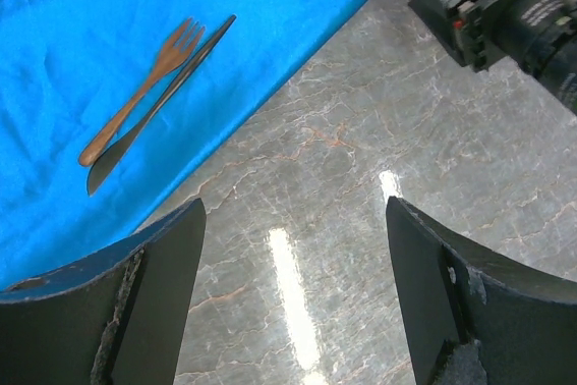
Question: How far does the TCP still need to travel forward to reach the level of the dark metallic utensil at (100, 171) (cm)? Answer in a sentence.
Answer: Looking down the gripper's axis, the fingertips are behind the dark metallic utensil at (100, 171) by 12.2cm.

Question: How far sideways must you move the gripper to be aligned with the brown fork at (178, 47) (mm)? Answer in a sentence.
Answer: Lining my fingers up with the brown fork at (178, 47) takes a sideways move of 110mm left.

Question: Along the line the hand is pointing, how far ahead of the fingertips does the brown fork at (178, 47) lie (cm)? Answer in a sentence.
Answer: Counting only the direction the gripper points, the brown fork at (178, 47) is ahead of the jaw tips by 23.5cm.

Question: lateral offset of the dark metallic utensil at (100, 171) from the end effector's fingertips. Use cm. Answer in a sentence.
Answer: The left/right gap between the gripper fingers and the dark metallic utensil at (100, 171) measures 16.4cm left.

